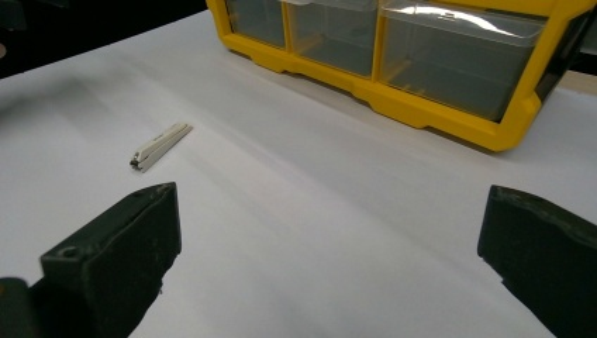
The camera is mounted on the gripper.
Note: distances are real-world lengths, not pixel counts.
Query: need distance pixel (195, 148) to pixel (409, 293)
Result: It comes to 22.3cm.
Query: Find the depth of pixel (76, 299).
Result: Maybe 5.5cm.
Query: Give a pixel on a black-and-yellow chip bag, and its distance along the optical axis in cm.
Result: I don't see the black-and-yellow chip bag anywhere in the frame.
